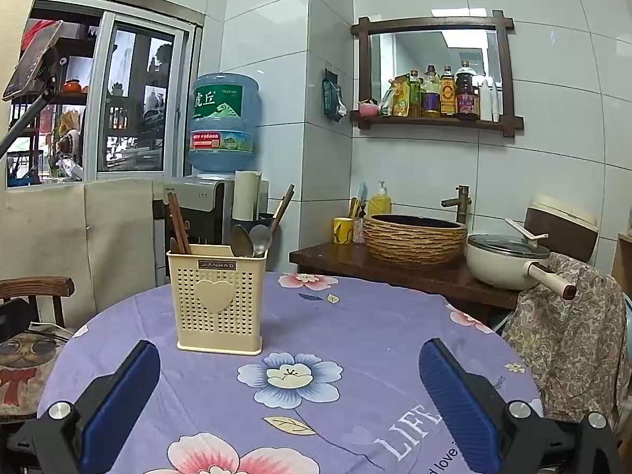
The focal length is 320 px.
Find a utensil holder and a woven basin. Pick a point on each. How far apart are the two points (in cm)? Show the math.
Utensil holder: at (218, 300), depth: about 45.3 cm
Woven basin: at (415, 240), depth: about 94.2 cm
Gap in the image plane: about 50.2 cm
Depth gap = 94.2 - 45.3 = 48.9 cm
Distance = sqrt(gap in the image plane^2 + depth gap^2) = sqrt(50.2^2 + 48.9^2) = 70.1 cm
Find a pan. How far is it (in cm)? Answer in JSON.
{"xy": [507, 261], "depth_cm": 73.5}
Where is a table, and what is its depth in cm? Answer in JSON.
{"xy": [342, 319], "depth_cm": 61.5}
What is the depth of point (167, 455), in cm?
26.0
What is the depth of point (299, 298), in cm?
72.2
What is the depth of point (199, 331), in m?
0.467
